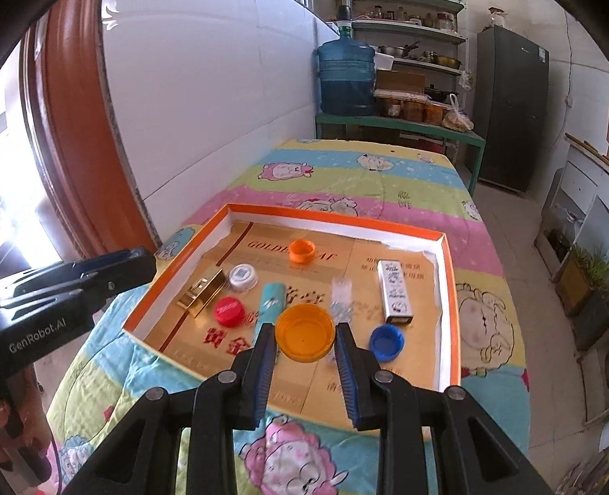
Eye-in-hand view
The cartoon-print quilt at x=349, y=180 is at a depth of 452 millimeters.
The orange cap at x=304, y=336 appears at a camera distance of 114 millimeters.
The scene depth at the gold box at x=201, y=293 is 233 millimeters.
The estimated depth of the red cap at x=229, y=310 from the camera is 219 millimeters.
As for the surface at x=304, y=317 and the surface at x=337, y=138, the farther away is the surface at x=337, y=138.
The camera is separated from the surface at x=176, y=353 by 196 millimeters.
Measured point to point, the surface at x=259, y=138 and the red cap at x=229, y=310 are 510 millimeters apart.
